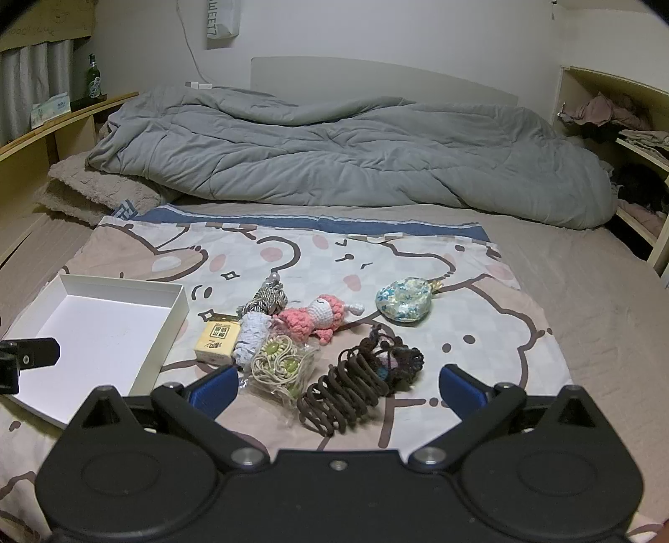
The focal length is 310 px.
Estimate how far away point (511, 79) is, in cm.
100.3
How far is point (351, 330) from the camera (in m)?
0.462
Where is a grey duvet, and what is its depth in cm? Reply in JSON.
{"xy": [217, 144], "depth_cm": 77.6}
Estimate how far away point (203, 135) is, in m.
0.784
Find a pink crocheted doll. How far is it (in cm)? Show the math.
Location: (321, 317)
Opposite edges: (314, 301), (329, 340)
Size in pixels = √((329 − 314)² + (340 − 301)²) = 42 px
Real size ≈ 6.0 cm
Distance from the camera = focal length × real size / size in pixels = 310 × 6.0 / 42 = 44.3 cm
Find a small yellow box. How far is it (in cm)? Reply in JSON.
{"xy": [214, 347], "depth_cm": 37.6}
